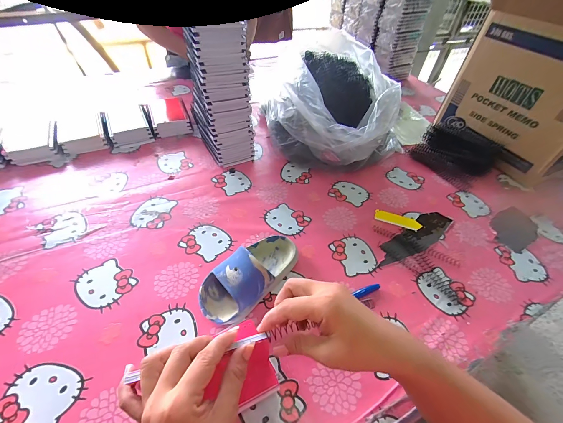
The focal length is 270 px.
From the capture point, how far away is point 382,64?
1037mm

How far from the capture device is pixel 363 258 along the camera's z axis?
1.574ft

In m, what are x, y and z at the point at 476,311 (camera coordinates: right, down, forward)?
(0.300, 0.153, 0.415)

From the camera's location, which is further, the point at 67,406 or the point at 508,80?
the point at 508,80

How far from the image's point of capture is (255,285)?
0.39 meters

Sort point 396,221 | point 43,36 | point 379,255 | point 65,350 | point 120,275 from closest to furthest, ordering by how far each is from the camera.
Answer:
point 65,350, point 120,275, point 379,255, point 396,221, point 43,36

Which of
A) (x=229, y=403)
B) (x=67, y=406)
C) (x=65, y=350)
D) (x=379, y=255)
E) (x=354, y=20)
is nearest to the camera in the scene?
(x=229, y=403)

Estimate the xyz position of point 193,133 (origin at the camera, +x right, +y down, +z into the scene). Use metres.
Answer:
(-0.238, -0.211, 0.726)

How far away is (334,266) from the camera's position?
466mm

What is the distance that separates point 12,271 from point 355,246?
0.57 meters

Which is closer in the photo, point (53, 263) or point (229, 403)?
point (229, 403)

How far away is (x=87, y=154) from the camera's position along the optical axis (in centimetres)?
64.1

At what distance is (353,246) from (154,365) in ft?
1.20

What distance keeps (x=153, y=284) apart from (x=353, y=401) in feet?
1.07

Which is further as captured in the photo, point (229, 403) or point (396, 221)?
point (396, 221)

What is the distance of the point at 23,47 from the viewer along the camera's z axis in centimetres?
121.7

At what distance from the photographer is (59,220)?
19.49 inches

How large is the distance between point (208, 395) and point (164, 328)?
0.18 meters

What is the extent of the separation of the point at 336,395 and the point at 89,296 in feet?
1.23

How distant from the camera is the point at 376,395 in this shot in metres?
0.33

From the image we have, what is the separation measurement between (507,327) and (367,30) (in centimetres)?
107.0

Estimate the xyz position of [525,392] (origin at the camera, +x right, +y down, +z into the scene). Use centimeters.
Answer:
(104.7, 77.6, 115.8)

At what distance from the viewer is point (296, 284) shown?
27.1cm
